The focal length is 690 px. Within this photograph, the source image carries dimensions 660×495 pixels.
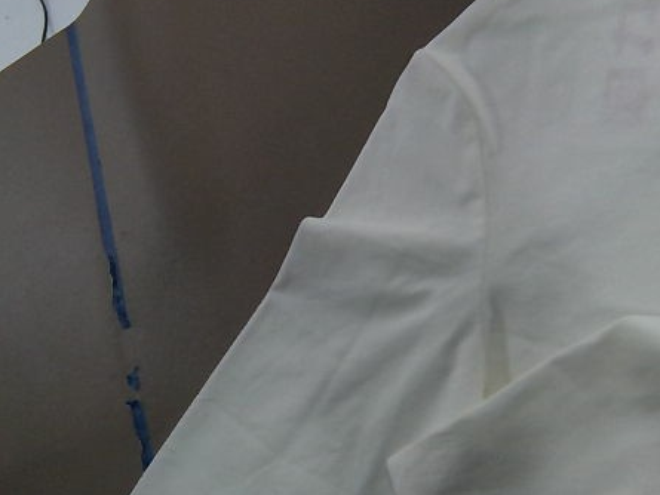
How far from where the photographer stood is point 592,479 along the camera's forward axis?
1.031ft

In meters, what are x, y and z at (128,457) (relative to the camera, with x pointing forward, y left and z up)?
(0.428, 0.128, -0.134)

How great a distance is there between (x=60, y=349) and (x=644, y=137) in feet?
1.270

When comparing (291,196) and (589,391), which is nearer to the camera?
(589,391)

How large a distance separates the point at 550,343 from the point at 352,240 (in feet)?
0.401

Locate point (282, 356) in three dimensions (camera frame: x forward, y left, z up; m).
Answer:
(0.397, 0.028, -0.064)

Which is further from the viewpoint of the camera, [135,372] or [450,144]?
[135,372]

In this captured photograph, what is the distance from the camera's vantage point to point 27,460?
1.524ft

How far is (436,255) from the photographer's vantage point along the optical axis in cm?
37.1

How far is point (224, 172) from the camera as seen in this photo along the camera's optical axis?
445 mm

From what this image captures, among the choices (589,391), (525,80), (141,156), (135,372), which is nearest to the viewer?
(589,391)

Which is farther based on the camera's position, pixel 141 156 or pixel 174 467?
pixel 141 156

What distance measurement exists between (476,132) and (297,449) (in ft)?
0.660

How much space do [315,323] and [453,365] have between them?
0.084 metres

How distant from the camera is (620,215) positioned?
33.6 centimetres

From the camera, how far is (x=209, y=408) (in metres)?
0.411

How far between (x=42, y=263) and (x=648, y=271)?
401mm

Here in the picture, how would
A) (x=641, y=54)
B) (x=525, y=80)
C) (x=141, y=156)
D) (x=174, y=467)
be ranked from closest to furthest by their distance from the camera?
(x=641, y=54), (x=525, y=80), (x=174, y=467), (x=141, y=156)

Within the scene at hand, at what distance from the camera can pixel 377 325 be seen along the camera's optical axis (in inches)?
14.83

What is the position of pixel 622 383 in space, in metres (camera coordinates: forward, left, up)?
(0.317, -0.134, -0.062)

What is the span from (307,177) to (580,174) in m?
0.155

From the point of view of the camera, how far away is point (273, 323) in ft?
1.327

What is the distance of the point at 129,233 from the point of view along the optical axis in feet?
1.538
